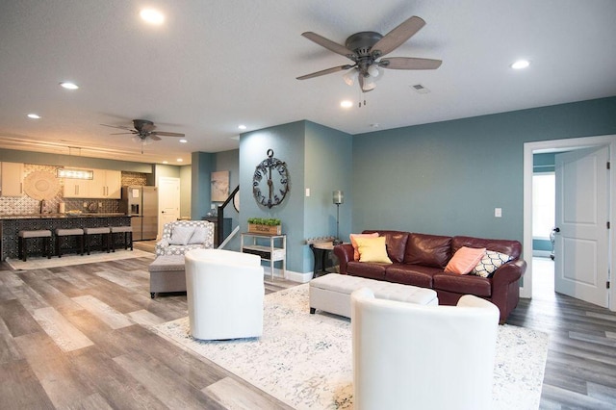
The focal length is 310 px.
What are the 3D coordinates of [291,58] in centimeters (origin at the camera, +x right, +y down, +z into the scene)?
(-16, -138, 291)

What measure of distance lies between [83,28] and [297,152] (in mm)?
3231

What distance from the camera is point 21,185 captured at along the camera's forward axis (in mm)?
7906

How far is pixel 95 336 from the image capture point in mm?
2955

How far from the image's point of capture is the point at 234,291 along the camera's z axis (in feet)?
9.11

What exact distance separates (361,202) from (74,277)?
5215mm

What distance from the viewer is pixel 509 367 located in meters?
2.46

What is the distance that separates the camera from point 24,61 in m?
2.97

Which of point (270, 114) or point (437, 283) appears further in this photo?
point (270, 114)

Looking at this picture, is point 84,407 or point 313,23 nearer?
point 84,407

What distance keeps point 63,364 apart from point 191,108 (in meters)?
3.40

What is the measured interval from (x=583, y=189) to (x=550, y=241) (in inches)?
163

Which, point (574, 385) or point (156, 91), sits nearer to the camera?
point (574, 385)

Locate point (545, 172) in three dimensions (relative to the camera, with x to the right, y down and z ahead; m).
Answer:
(5.82, -0.79, 7.57)

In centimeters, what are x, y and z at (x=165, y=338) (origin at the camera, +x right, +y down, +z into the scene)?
(-135, 126, 291)

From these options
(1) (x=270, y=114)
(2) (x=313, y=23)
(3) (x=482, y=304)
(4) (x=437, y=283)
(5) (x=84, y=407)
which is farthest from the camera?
(1) (x=270, y=114)

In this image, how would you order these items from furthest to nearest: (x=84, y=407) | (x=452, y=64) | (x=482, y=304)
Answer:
(x=452, y=64) → (x=84, y=407) → (x=482, y=304)

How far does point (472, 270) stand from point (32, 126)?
24.7 ft

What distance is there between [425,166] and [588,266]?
2570 millimetres

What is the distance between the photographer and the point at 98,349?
269 cm

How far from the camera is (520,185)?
4445 mm

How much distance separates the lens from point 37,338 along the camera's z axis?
290 cm

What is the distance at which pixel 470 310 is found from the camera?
4.58 feet
